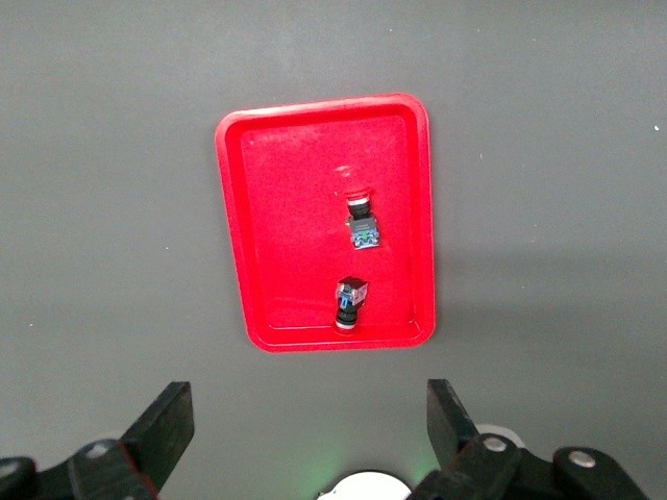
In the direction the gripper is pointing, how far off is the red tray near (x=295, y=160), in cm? It's 38 centimetres.
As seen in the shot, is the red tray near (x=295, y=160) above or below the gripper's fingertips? In the shot, the red tray near (x=295, y=160) is above the gripper's fingertips.
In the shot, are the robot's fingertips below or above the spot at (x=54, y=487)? In the shot, the robot's fingertips are above the spot at (x=54, y=487).
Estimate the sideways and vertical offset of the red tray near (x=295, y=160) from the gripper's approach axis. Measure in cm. The gripper should go 4 centimetres left and 15 centimetres up.
